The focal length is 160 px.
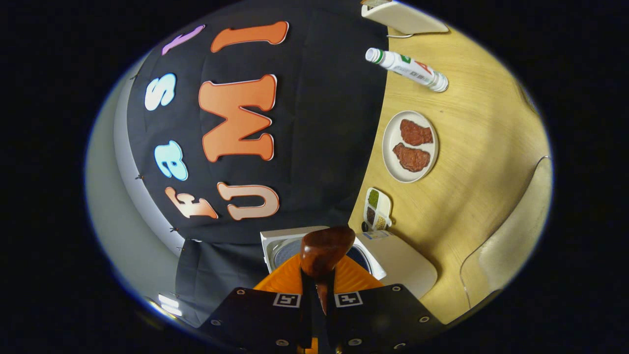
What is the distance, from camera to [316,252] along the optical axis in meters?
0.081

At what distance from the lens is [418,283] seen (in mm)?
182

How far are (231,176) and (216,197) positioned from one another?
16.9cm

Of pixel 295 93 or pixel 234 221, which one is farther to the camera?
pixel 234 221

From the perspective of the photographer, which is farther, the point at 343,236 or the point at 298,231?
the point at 298,231

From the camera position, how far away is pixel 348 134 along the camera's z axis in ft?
2.044

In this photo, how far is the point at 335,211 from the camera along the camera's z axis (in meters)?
0.873

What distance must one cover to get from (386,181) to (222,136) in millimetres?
632

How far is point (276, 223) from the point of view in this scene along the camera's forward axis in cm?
83.1

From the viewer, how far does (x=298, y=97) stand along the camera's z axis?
49.8 centimetres

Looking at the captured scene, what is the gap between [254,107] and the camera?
18.64 inches

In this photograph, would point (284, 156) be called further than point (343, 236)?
Yes

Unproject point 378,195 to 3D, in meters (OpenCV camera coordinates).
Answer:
(0.221, 0.060, 0.524)

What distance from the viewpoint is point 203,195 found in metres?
0.637

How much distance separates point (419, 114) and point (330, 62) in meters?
0.390

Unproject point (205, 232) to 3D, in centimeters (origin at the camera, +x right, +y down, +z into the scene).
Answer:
(-71.8, 38.4, 78.3)

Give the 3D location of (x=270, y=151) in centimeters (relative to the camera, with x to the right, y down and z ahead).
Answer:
(-18.0, -12.9, 59.3)

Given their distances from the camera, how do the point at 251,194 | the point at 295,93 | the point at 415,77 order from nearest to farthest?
the point at 415,77 < the point at 295,93 < the point at 251,194

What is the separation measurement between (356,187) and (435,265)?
0.593m

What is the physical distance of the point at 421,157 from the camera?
0.314 metres

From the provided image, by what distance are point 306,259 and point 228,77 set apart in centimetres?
63.5

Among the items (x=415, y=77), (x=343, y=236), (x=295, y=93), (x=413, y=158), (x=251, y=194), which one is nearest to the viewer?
(x=343, y=236)

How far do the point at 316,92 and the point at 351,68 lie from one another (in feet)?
0.584
